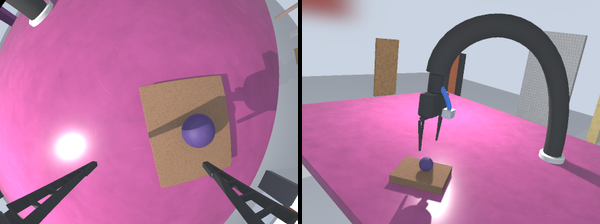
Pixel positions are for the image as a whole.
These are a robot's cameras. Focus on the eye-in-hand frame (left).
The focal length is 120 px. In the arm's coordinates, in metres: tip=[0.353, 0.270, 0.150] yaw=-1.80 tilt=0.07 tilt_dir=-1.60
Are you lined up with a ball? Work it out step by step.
Ball: at (198, 130)
Where the gripper would land: (148, 145)
Offset right in the picture ≈ 0.050 m
Offset up in the picture ≈ 0.030 m
Picture right, in the arm's axes = (cos(yaw), sin(yaw)) = (cos(-1.80), sin(-1.80)) = (-0.227, -0.974)
Picture up, in the arm's axes = (-sin(yaw), cos(yaw)) = (0.974, -0.227)
Move = offset right × picture right + offset up × picture up = 0.050 × (-0.227, -0.974) + 0.030 × (0.974, -0.227) = (0.018, -0.056) m
Target = tip + move = (0.353, 0.270) + (0.018, -0.056) = (0.371, 0.214) m
Distance to move = √(0.018² + (-0.056)²) = 0.059 m
Lined up (within 0.02 m)? 0.059 ≥ 0.02, so no
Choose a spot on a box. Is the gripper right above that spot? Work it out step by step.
Box: at (170, 118)
Where the gripper would land: (148, 145)
Offset right in the picture ≈ 0.029 m
Offset up in the picture ≈ 0.040 m
Picture right, in the arm's axes = (cos(yaw), sin(yaw)) = (cos(-1.80), sin(-1.80)) = (-0.227, -0.974)
Picture up, in the arm's axes = (-sin(yaw), cos(yaw)) = (0.974, -0.227)
Move = offset right × picture right + offset up × picture up = 0.029 × (-0.227, -0.974) + 0.040 × (0.974, -0.227) = (0.032, -0.037) m
Target = tip + move = (0.353, 0.270) + (0.032, -0.037) = (0.385, 0.233) m
Distance to move = √(0.032² + (-0.037)²) = 0.049 m
Lined up (within 0.02 m)? 0.049 ≥ 0.02, so no
